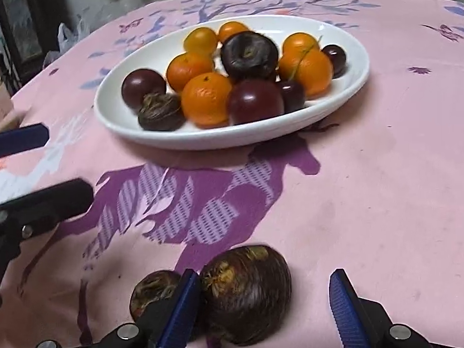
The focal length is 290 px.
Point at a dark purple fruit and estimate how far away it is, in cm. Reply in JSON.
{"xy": [252, 100], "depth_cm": 17.6}
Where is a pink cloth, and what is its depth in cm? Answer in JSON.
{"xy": [450, 188], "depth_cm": 15.7}
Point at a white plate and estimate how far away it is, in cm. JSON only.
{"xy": [155, 55], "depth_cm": 30.0}
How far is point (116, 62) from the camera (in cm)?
36.8
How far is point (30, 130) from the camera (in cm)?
15.5
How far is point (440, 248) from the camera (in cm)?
13.4
